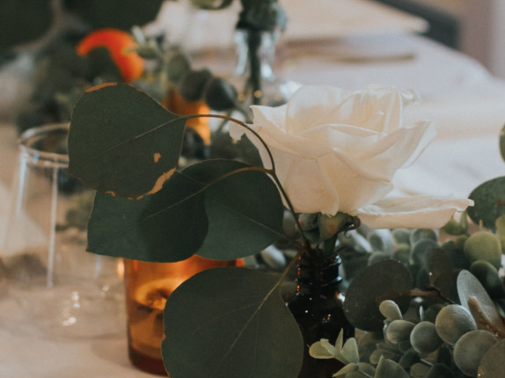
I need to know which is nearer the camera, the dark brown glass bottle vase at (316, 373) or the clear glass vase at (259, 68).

the dark brown glass bottle vase

